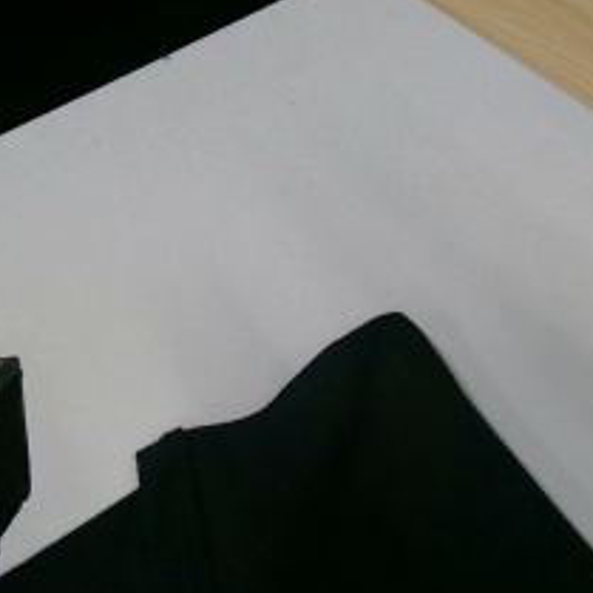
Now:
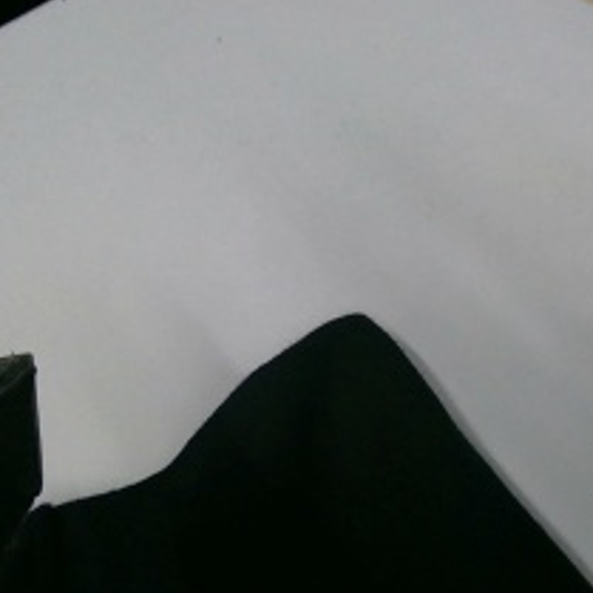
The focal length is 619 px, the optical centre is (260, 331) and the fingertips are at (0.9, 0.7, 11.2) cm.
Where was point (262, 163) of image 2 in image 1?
[324, 201]
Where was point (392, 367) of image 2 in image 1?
[425, 360]
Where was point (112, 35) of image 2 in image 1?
[206, 94]
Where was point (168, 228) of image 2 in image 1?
[252, 245]
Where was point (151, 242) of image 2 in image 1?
[239, 255]
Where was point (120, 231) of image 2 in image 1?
[215, 245]
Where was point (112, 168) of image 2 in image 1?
[208, 198]
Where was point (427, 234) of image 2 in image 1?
[447, 260]
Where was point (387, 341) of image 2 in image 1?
[420, 338]
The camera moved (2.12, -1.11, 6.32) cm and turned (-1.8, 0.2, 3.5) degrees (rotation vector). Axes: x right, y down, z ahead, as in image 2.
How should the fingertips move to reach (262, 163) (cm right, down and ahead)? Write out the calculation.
Match in image 1: (324, 201)
Lens distortion: small
With the camera's turn undone = (324, 201) rotated by (1.8, -0.2, -3.5) degrees = (314, 177)
Shift in x = 314 - 262 = 52 px
Pixels from centre = 314 - 260 = 54 px
Depth = (focal length * move right - pixels from centre * move ahead) / shift = (619 * 2.12 - 54 * 6.32) / 52 = (1312.28 - 341.28) / 52 = 971 / 52 = 18.7 cm
Right of the camera = (x - centre x) * depth / focal length = (262 - 260) * 18.7 / 619 = 0.1 cm
Down from the camera = (y - centre y) * depth / focal length = (163 - 331) * 18.7 / 619 = -5.1 cm
Offset = (right, down, depth) - fingertips = (0.1, -5.1, 18.7) - (0.9, 0.7, 11.2) = (-0.8, -5.8, 7.5) cm
Between the fingers? no
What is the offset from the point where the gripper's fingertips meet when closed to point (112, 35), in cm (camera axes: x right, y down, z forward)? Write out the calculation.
Match in image 1: (206, 94)
Lens distortion: small
With the camera's turn undone = (206, 94) rotated by (1.8, -0.2, -3.5) degrees = (188, 75)
Shift in x = 188 - 112 = 76 px
Pixels from centre = 188 - 260 = -72 px
Depth = (focal length * move right - pixels from centre * move ahead) / shift = (619 * 2.12 - (-72) * 6.32) / 76 = (1312.28 - (-455.04)) / 76 = 1767.32 / 76 = 23.3 cm
Right of the camera = (x - centre x) * depth / focal length = (112 - 260) * 23.3 / 619 = -5.6 cm
Down from the camera = (y - centre y) * depth / focal length = (35 - 331) * 23.3 / 619 = -11.1 cm
Offset = (right, down, depth) - fingertips = (-5.6, -11.1, 23.3) - (0.9, 0.7, 11.2) = (-6.5, -11.8, 12.1) cm
Between the fingers? no
